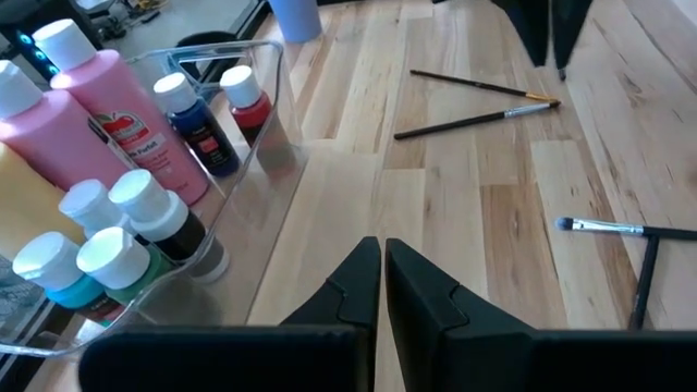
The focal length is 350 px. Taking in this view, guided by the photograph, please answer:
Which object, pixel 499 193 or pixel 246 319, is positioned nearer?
pixel 246 319

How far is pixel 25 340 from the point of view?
0.255 metres

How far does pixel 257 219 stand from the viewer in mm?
309

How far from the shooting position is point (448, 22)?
463 millimetres

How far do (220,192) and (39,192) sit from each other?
145 millimetres

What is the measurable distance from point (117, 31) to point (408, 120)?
4.003 metres

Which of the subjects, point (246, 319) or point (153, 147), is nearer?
point (246, 319)

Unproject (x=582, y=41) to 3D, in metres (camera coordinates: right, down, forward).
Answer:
(0.251, -0.170, 0.378)

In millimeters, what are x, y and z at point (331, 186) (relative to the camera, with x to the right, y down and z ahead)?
(-17, -11, 317)

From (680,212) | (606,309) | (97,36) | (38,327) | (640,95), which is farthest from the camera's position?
(97,36)

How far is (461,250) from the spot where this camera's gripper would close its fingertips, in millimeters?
158

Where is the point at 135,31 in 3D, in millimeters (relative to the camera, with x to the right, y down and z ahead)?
(-2004, -1564, 3247)

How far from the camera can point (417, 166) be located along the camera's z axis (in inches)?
12.26

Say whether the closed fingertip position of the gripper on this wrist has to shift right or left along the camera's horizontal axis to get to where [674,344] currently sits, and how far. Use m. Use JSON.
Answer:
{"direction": "right", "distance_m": 0.022}

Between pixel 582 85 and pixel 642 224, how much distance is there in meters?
0.162

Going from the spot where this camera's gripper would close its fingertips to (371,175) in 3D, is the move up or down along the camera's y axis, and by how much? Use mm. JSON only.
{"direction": "up", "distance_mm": 40}

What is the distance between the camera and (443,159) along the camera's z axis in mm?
311

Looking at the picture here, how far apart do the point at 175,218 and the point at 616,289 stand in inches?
11.00

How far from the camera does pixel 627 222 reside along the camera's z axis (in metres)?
0.240

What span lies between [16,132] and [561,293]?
0.339m

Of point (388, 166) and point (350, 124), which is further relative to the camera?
point (350, 124)

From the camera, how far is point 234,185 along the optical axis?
0.721 feet

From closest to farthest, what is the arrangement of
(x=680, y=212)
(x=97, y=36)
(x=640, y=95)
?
(x=680, y=212) < (x=640, y=95) < (x=97, y=36)

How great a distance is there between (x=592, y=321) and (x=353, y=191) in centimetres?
19.1

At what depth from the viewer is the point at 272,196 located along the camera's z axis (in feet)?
1.061

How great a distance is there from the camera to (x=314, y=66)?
459 millimetres

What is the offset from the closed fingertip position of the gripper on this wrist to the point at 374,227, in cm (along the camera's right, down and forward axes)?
(0.8, 0.3, 17.0)
